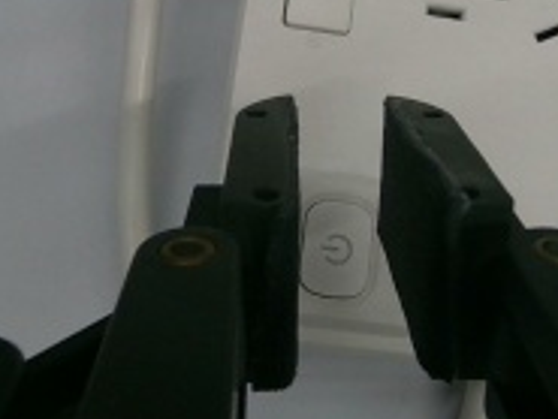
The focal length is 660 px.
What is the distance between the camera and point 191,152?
0.491 feet

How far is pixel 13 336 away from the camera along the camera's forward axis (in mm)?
144

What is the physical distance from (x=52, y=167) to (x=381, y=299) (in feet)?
0.26

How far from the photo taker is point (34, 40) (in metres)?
0.15

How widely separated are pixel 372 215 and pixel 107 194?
6.1 cm

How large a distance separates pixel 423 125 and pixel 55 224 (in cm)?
8.9

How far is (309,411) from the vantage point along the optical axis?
14.7cm

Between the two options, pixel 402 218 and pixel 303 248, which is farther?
pixel 303 248

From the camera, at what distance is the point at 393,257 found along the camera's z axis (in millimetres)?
101

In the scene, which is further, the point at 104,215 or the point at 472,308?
the point at 104,215

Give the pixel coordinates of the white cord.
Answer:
(149, 43)

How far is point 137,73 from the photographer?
130mm

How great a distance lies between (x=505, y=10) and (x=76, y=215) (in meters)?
0.10

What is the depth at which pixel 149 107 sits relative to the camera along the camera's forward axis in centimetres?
13.3

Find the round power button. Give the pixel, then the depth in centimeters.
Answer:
[336, 248], 12.4 centimeters

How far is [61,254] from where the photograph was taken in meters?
0.15

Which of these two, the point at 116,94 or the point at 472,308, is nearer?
the point at 472,308

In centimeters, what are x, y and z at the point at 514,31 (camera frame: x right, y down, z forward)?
(4.9, -3.7, 13.3)

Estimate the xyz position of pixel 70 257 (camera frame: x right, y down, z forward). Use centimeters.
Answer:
(-4.6, 1.0, 14.6)
